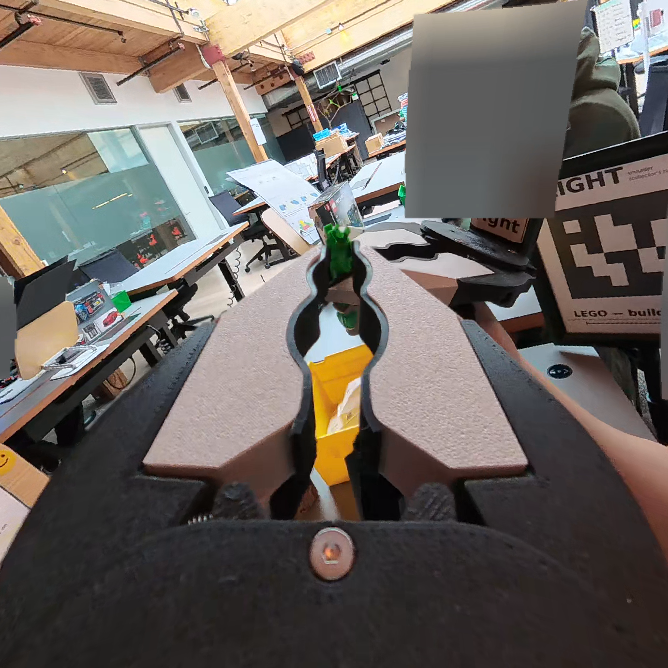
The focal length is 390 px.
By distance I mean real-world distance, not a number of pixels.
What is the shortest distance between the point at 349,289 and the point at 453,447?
3.80 inches

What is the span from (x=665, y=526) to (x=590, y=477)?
14.17 inches

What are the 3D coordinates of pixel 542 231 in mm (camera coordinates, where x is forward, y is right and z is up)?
(541, 304, 152)

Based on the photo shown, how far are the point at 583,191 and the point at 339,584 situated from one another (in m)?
0.57

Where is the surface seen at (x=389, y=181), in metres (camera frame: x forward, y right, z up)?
(1.899, 0.288, 0.796)

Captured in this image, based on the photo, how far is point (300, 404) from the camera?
0.08 meters

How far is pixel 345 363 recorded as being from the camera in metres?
0.74

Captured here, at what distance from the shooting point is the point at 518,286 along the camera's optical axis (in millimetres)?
199

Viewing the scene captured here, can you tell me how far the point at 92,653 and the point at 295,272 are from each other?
85 mm

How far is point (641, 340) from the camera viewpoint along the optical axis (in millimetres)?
567

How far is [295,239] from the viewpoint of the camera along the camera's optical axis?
1344 mm

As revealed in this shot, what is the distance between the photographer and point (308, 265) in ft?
0.38

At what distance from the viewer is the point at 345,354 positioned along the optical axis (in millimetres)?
733

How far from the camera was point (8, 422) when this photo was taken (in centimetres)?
152.2

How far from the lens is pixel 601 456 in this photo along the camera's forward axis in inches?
2.65

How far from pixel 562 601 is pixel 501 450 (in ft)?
0.07

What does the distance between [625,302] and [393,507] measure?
0.43m

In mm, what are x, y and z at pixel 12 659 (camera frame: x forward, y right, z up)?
(49, -35, -35)
